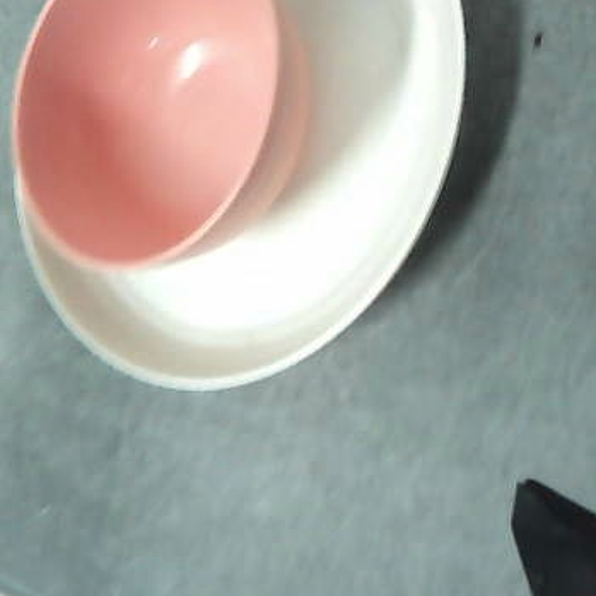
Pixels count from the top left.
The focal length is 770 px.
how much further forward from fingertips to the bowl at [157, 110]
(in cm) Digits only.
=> 23.2
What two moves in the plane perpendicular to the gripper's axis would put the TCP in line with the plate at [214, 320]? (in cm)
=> left 0.7, down 3.7
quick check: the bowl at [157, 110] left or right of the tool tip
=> left
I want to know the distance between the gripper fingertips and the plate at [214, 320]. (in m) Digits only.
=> 0.184
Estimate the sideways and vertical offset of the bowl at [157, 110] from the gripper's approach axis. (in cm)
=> left 3.1, up 3.8
